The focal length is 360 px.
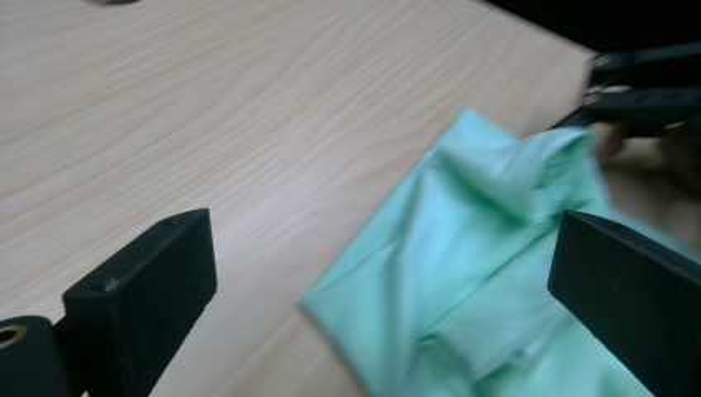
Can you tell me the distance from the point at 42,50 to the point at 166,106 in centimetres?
10.0

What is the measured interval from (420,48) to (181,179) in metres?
0.209

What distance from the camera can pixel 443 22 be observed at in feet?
1.050

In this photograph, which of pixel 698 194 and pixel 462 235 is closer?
pixel 462 235

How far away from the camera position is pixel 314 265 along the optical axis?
6.57 inches

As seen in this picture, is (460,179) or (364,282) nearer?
(364,282)

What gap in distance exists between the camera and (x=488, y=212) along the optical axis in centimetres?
19.0

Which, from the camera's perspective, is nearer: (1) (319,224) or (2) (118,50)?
(1) (319,224)

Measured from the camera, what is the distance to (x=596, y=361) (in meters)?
0.149

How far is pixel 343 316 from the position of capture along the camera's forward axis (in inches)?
6.09

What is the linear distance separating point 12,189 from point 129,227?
0.205 ft

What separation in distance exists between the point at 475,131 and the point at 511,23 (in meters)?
0.175

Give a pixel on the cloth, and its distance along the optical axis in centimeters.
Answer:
[480, 273], 17.1 centimeters

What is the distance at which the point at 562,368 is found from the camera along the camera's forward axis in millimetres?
151

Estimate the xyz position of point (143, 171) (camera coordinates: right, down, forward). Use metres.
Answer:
(-0.109, -0.014, 0.187)

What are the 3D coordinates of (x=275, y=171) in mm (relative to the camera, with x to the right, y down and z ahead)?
(-41, -15, 197)

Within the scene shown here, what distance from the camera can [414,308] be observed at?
0.524 ft

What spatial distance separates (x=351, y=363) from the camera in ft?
0.472
